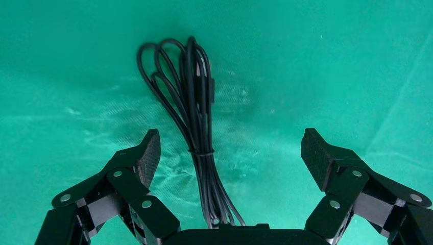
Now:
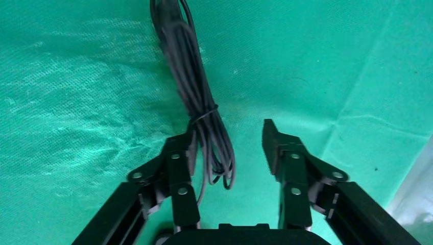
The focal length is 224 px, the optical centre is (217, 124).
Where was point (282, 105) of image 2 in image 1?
hidden
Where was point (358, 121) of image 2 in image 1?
[384, 159]
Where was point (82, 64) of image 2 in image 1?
[145, 103]
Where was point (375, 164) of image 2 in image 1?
hidden
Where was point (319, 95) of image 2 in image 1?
[347, 134]
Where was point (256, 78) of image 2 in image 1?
[290, 117]
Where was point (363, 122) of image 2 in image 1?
[389, 159]
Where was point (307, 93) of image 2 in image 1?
[335, 131]
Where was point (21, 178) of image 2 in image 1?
hidden
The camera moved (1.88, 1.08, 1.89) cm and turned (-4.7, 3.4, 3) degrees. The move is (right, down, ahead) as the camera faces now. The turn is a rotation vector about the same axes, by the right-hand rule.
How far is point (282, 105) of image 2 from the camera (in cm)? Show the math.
In image 1: hidden, so can't triangulate
Depth by eye: about 18.0 cm
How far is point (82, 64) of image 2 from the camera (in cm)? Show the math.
In image 1: (145, 103)
Lens distortion: small
Without the rotation = (145, 103) rotated by (4.7, -3.4, -3) degrees = (128, 88)
Shift in x = 128 - 82 = 46 px
Pixels from centre = 128 - 217 = -89 px
Depth = (focal length * move right - pixels from centre * move ahead) / shift = (224 * 1.88 - (-89) * 1.89) / 46 = (421.12 - (-168.21)) / 46 = 589.33 / 46 = 12.8 cm
